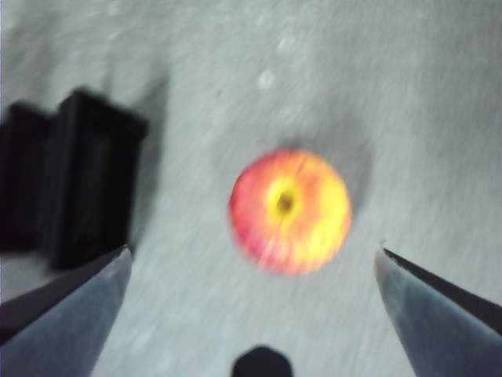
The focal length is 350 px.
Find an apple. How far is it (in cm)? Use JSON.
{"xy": [290, 210], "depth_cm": 19.5}
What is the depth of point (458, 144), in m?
0.240
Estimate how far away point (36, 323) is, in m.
0.079
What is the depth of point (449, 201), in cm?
23.8
